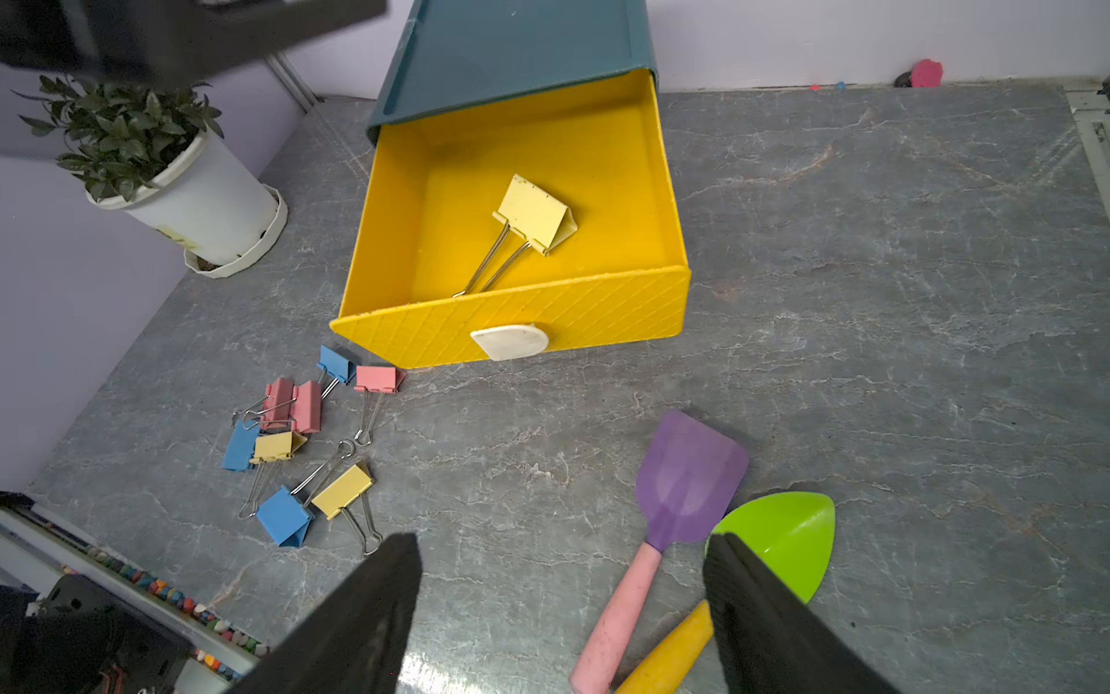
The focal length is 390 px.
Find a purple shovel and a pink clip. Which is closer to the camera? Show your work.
Purple shovel: pixel (695, 464), depth ~ 31.8 cm
Pink clip: pixel (306, 406), depth ~ 41.9 cm
Compare the depths: 31.8 < 41.9
Answer: purple shovel
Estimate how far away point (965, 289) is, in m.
0.35
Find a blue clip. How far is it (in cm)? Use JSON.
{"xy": [240, 446], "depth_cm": 42.4}
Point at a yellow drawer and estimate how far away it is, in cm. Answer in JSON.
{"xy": [580, 138], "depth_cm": 29.8}
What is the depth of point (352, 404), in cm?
43.3
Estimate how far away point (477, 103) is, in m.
0.24
